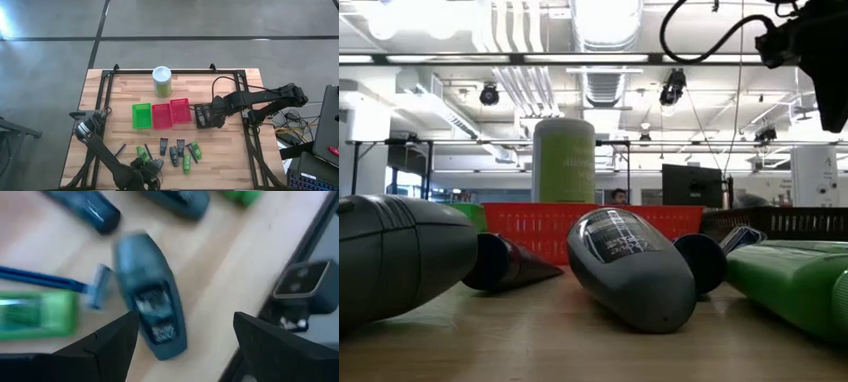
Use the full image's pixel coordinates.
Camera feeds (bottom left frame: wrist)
To be level with the dark grey oval bottle at (151, 305), the gripper must still advance 2.2 centimeters.
With respect to the fingers, the dark grey oval bottle at (151, 305) is located on the left.
